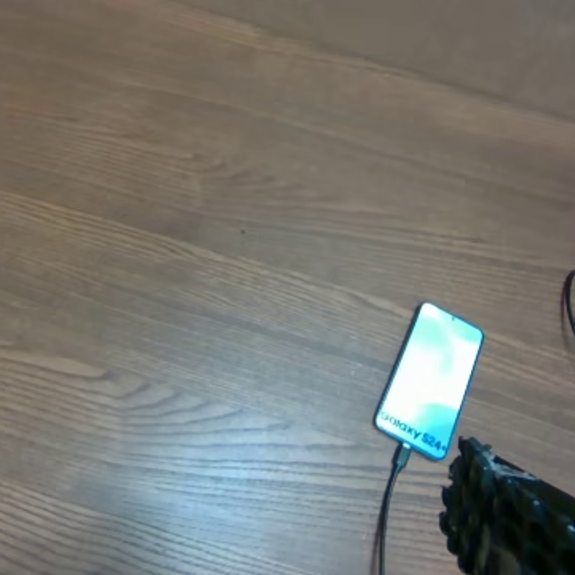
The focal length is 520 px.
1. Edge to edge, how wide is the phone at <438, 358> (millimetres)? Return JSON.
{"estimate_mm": 76}
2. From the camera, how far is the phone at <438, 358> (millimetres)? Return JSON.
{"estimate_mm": 552}
